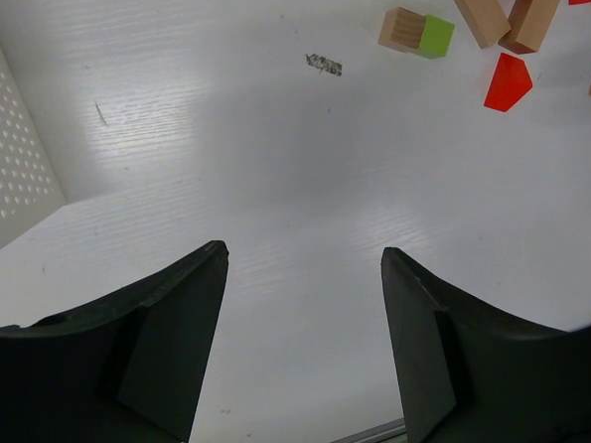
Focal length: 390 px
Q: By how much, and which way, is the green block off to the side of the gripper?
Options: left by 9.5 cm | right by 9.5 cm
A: right by 9.5 cm
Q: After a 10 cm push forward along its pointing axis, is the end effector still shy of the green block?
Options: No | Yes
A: Yes
